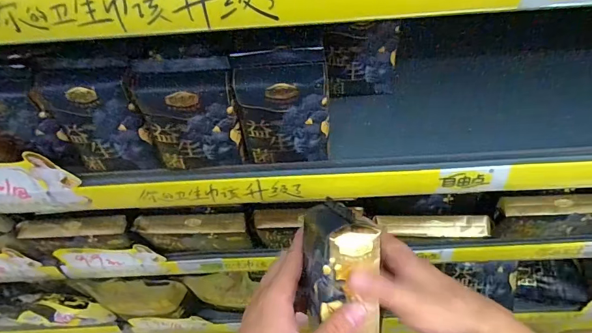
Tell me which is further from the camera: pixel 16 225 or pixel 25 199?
pixel 16 225

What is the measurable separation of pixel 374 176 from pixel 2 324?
793 millimetres

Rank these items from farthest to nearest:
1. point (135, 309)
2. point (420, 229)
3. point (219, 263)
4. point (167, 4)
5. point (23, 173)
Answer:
point (135, 309) > point (219, 263) > point (420, 229) > point (23, 173) > point (167, 4)

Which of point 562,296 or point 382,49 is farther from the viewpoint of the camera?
point 562,296

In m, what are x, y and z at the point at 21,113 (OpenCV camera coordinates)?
(-0.273, -0.053, 0.397)

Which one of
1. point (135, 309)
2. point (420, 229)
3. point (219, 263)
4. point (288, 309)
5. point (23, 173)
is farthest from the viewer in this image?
point (135, 309)

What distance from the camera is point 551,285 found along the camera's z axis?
775mm

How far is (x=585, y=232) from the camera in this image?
58.9cm

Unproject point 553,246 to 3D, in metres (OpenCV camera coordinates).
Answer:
(0.415, 0.129, 0.616)

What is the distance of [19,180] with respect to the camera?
1.498 ft

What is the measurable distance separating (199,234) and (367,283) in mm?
381

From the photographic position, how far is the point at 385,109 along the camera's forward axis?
1.647ft

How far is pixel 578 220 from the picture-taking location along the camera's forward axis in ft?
1.801

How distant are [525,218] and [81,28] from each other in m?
0.593

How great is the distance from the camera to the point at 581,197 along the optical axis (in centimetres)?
55.7

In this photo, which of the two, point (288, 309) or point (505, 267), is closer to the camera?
point (288, 309)

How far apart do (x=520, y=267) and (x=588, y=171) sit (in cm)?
41.0

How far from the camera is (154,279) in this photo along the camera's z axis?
71.3cm

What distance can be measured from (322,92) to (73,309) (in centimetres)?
64.6

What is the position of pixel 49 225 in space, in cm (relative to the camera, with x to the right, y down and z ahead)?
(-37.6, 9.0, 60.6)

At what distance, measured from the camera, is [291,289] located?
12.95 inches

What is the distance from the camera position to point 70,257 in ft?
2.109

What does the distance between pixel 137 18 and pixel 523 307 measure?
2.815ft
